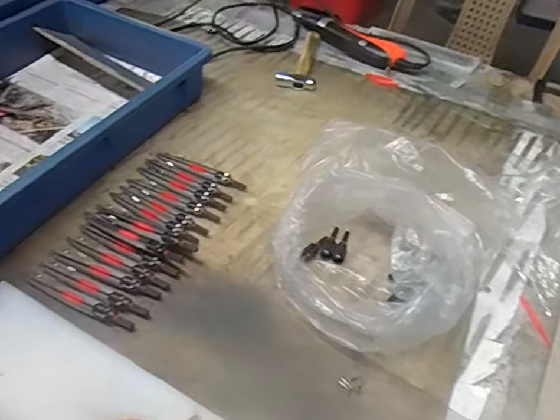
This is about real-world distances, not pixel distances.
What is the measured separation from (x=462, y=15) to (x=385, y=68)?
49.6 cm

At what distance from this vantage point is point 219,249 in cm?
51.1

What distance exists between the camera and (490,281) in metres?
0.503

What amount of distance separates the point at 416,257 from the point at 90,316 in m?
0.325

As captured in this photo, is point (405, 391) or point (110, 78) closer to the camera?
point (405, 391)

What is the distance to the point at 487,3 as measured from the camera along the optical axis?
1070 mm

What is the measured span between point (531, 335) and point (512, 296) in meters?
0.045

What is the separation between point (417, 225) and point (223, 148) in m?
0.280

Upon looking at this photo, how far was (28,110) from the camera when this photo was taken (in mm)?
646

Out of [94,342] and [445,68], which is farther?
[445,68]

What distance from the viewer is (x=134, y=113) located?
55.8cm

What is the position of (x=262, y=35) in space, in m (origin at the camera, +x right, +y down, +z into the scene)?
(-0.031, -0.305, 0.821)

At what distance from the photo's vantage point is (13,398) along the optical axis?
15.44 inches

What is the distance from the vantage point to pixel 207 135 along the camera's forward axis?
2.108ft

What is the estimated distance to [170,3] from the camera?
35.27 inches

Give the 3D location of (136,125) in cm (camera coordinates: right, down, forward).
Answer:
(-17.8, -10.5, 58.0)

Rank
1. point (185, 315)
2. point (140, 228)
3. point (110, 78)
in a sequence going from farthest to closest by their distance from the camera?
point (110, 78)
point (140, 228)
point (185, 315)

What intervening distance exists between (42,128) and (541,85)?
0.745 meters

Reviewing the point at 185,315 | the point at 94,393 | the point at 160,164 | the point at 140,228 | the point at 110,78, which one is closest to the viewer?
the point at 94,393

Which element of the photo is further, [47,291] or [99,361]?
[47,291]

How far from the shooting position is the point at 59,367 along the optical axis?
15.91 inches

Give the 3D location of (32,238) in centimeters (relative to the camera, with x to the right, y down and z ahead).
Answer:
(-26.2, 3.0, 49.8)

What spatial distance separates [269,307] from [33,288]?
23.2 centimetres
